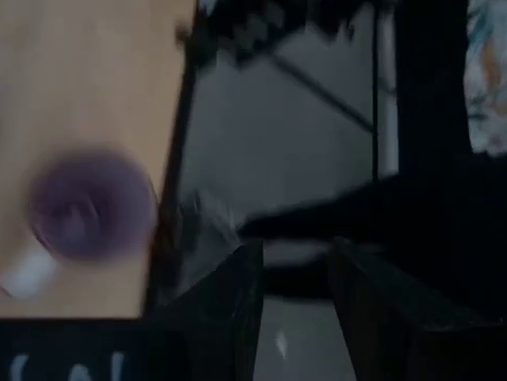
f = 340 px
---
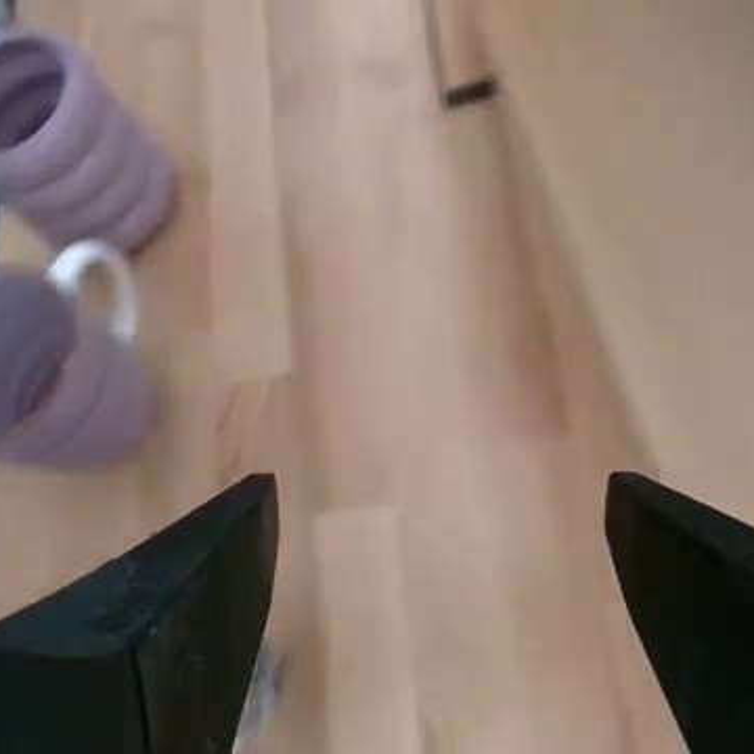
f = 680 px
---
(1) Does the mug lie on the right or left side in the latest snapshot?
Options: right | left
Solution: left
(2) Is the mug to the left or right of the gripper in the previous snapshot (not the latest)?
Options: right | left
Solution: left
